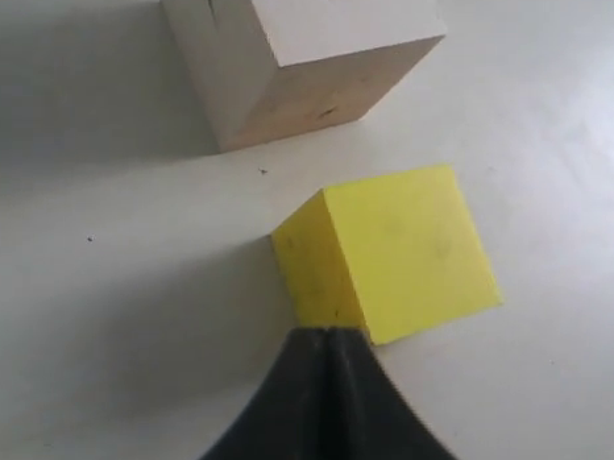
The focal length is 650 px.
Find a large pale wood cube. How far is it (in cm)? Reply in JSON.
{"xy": [303, 16], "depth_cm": 23.4}
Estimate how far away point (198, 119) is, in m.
0.293
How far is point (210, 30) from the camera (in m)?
0.266
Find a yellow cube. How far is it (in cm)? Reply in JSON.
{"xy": [382, 256], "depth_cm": 23.5}
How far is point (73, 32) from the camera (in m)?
0.283
